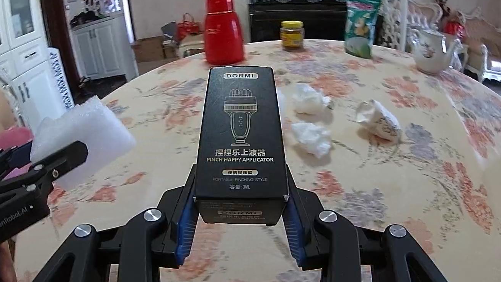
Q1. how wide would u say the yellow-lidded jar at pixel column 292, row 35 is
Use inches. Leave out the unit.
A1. 3.5

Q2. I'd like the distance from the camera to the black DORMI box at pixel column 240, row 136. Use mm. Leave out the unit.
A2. 106

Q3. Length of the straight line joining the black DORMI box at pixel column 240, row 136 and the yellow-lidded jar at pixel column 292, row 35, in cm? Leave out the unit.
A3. 78.7

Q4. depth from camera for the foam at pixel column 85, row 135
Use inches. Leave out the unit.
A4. 6.2

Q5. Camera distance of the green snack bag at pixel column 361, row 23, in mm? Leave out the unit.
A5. 693

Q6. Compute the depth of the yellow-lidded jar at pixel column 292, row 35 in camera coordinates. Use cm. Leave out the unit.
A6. 81.2

